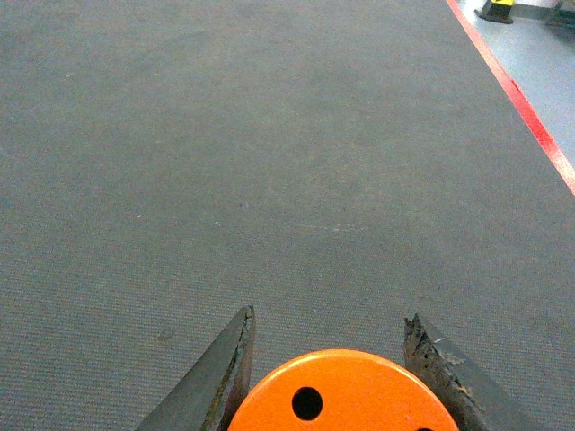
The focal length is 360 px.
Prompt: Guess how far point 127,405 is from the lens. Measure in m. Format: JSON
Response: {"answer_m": 0.214}

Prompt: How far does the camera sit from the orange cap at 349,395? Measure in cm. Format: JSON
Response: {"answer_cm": 6.6}

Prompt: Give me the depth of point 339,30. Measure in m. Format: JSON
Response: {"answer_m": 0.663}

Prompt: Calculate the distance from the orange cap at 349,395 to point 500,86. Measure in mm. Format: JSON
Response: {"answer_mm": 656}

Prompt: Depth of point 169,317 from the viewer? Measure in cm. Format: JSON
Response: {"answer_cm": 25.3}

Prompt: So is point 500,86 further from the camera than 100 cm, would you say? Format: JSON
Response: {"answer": false}

